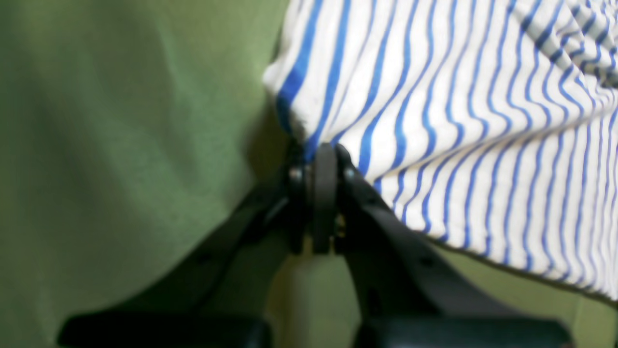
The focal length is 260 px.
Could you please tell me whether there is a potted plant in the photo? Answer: No, there isn't.
Which is further into the scene, the point near x=458, y=121 or the point near x=120, y=145? Answer: the point near x=458, y=121
The spot at pixel x=515, y=179 or the spot at pixel x=49, y=24, which one's closer? Answer: the spot at pixel x=49, y=24
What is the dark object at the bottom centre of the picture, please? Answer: A black gripper.
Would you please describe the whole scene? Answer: A dark gripper reaches in from the bottom of the picture, with its tips at a piece of white fabric with blue stripes. The fabric runs from the top of the view down to the right, with some folds in it. Behind it is a plain, dull green surface, and the lighting is rather dim.
